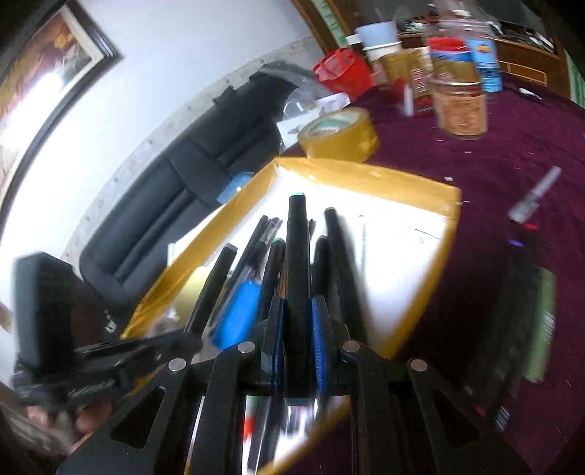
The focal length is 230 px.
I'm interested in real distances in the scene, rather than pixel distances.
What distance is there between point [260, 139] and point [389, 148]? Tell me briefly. ~959 mm
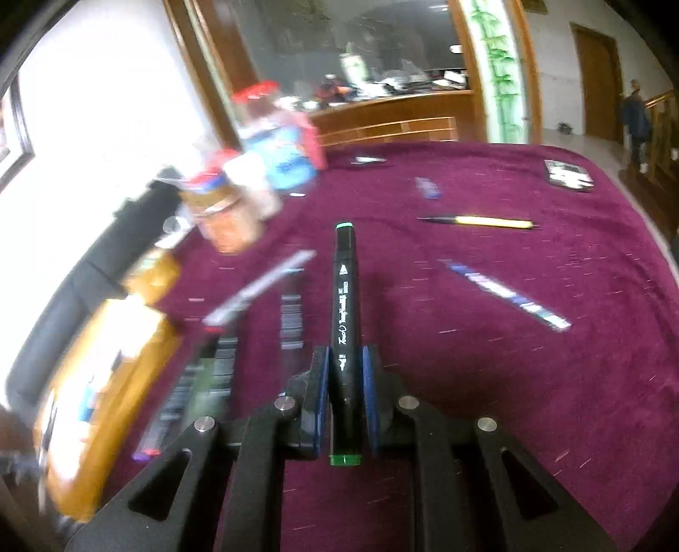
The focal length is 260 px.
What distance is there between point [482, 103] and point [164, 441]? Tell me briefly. ~1252 mm
